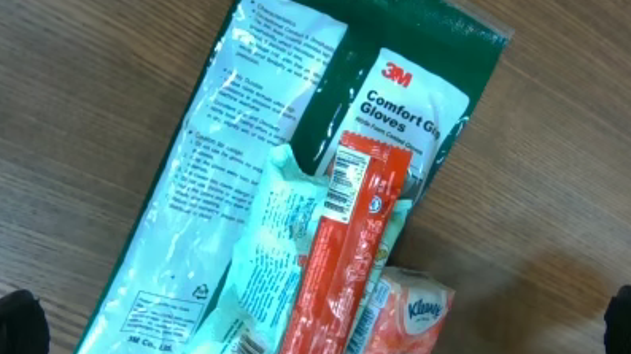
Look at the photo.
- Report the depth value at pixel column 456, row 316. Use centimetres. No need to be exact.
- 31 cm
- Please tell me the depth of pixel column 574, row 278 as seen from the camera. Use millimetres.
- 328 mm
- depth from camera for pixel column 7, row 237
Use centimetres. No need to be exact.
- 25 cm
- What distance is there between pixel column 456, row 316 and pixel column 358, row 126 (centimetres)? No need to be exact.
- 14 cm
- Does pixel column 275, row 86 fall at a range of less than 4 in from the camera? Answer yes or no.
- no
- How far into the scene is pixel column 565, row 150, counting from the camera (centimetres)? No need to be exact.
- 31 cm
